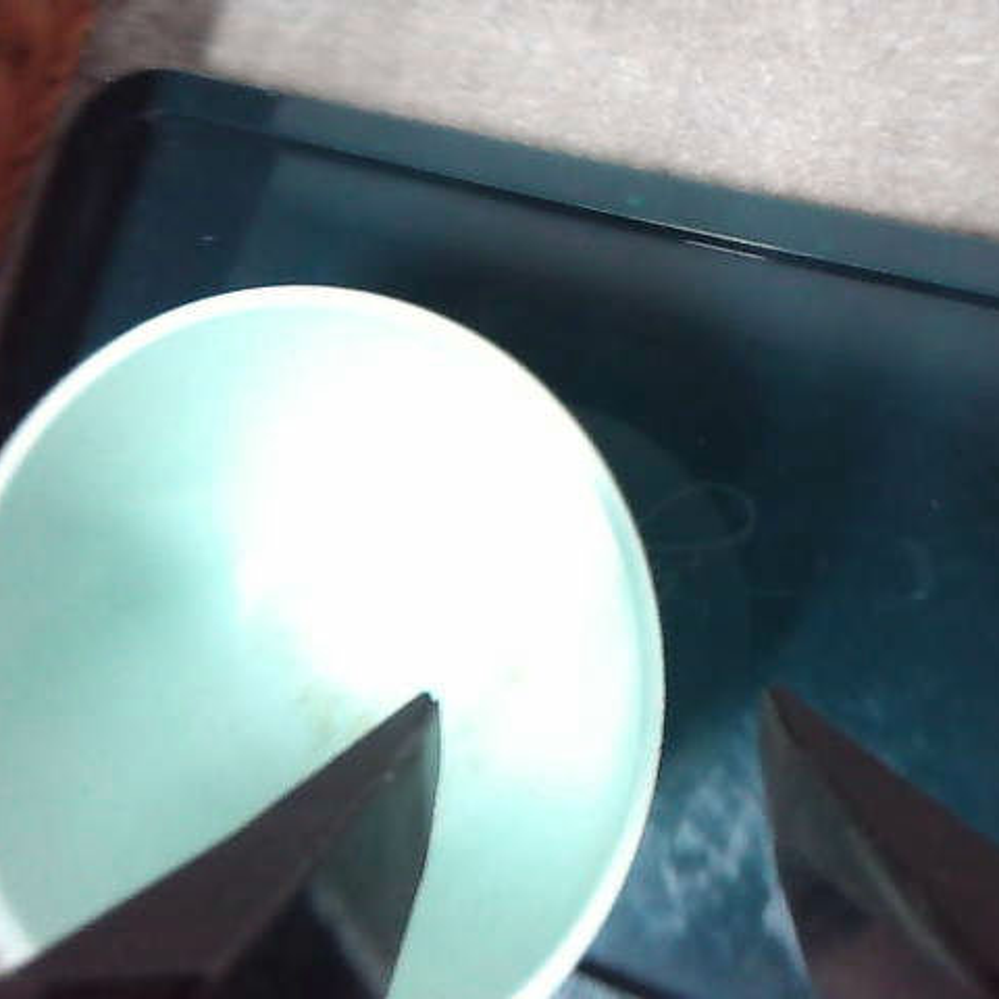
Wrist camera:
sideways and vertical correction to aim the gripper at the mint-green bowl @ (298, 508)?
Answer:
6.1 cm to the left, 0.1 cm up
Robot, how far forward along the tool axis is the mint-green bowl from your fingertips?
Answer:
7.2 cm
